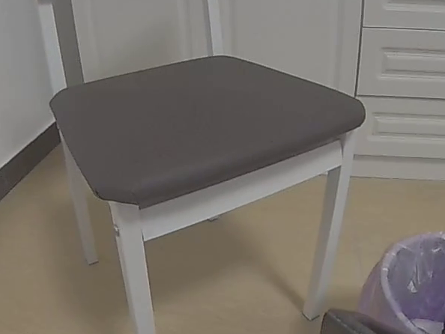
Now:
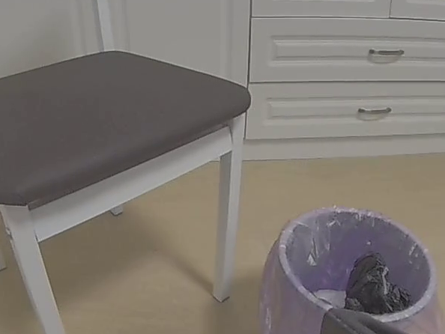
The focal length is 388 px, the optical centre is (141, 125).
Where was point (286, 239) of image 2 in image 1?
[388, 262]
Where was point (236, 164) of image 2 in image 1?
[344, 180]
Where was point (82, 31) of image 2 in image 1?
[189, 34]
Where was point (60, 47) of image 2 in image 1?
[166, 49]
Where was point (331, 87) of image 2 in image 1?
[441, 105]
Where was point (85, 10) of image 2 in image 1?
[194, 14]
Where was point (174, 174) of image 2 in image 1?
[282, 185]
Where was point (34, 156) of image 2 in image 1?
[149, 157]
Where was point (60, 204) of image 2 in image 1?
[169, 206]
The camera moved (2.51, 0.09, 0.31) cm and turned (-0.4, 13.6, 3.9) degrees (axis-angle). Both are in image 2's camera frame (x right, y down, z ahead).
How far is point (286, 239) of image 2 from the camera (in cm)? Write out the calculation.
Same point in image 1: (388, 262)
Lens distortion: too large to triangulate
Depth ≈ 53.6 cm
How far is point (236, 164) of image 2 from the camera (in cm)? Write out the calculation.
Same point in image 1: (344, 180)
Lens distortion: too large to triangulate
Depth ≈ 58.7 cm
